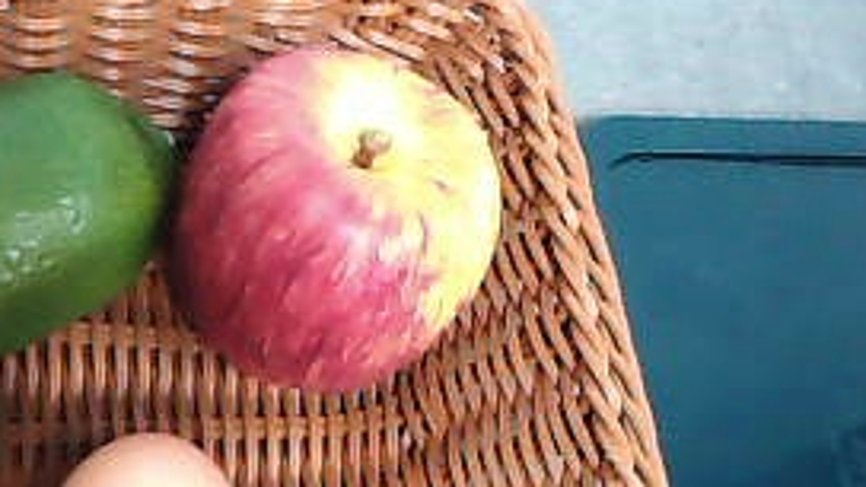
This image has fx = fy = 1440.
left or right: which way does the red-yellow apple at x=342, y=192 go to reach the green fruit at x=4, y=211?
A: left
B: right
Answer: A
Is the red-yellow apple more than 4 centimeters wide?
A: Yes
B: No
Answer: A
